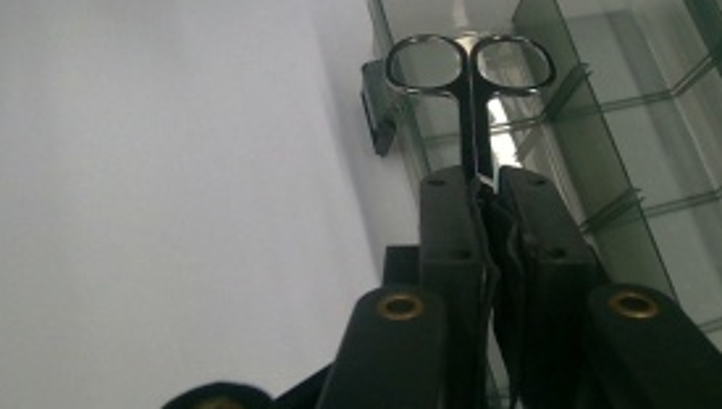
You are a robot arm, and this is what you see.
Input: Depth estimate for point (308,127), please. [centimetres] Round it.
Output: Approx. 22 centimetres.
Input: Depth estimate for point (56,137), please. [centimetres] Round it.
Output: Approx. 22 centimetres.
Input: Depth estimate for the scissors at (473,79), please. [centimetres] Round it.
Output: Approx. 14 centimetres.
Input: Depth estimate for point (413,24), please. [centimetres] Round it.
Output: Approx. 22 centimetres.
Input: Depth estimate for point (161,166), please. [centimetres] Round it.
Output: Approx. 22 centimetres.
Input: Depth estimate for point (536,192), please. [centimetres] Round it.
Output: Approx. 9 centimetres.
